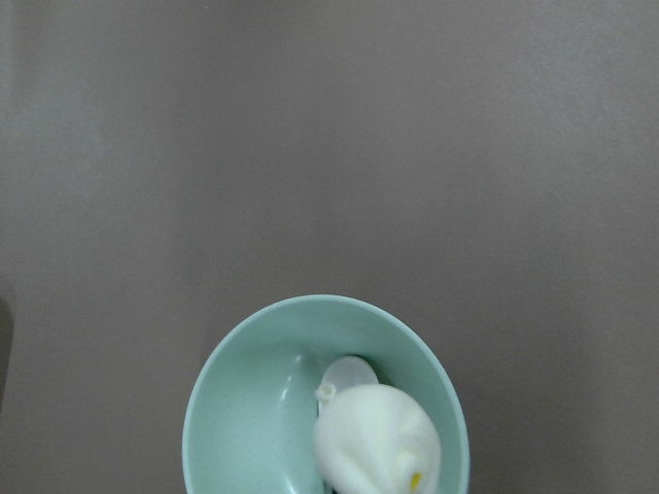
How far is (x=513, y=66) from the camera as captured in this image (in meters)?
0.299

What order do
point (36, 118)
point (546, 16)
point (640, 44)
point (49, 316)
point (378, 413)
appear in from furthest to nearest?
point (36, 118), point (49, 316), point (546, 16), point (640, 44), point (378, 413)

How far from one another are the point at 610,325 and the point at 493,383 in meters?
0.067

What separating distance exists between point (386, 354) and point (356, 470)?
3.22 inches

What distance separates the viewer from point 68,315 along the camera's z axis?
33.7cm

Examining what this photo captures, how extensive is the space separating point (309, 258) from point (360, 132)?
9.1cm

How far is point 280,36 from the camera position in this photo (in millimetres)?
352

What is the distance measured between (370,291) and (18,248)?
277mm

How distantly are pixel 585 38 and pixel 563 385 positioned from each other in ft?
0.682

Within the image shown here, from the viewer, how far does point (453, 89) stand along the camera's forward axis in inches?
12.02

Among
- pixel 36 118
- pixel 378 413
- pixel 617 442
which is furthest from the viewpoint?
pixel 36 118

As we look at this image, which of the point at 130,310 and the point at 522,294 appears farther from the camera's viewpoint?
the point at 130,310

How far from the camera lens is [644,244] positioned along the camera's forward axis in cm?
25.3

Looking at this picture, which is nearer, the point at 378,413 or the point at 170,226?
the point at 378,413

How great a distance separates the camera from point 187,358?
0.999ft

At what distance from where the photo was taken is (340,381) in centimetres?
26.9

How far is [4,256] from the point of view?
0.367 meters

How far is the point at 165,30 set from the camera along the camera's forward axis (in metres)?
0.384

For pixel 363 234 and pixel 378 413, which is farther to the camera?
pixel 363 234

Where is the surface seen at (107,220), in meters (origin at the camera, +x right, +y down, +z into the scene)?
(-0.164, -0.018, 0.349)

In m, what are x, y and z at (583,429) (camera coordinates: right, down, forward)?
(0.127, 0.093, 0.239)

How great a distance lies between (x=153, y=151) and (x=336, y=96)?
0.142 m

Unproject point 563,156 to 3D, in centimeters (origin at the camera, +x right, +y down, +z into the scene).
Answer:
(13.5, -5.1, 27.6)
